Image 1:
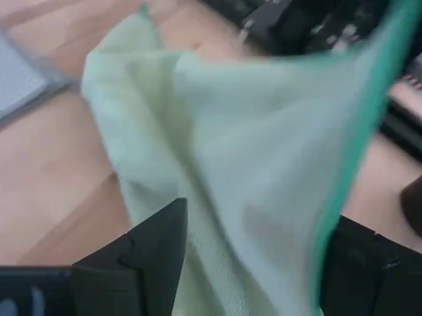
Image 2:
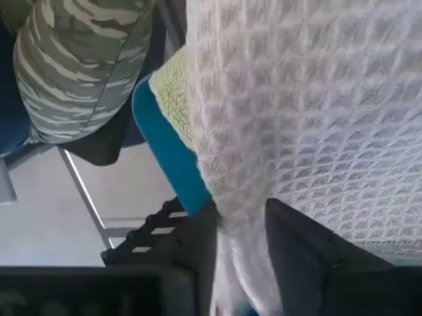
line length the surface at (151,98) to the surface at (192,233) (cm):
9.4
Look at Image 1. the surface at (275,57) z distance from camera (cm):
39.4
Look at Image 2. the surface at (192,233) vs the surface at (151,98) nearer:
surface at (192,233)
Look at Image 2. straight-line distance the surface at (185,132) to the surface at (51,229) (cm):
205.8
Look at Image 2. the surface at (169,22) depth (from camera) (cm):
19.9
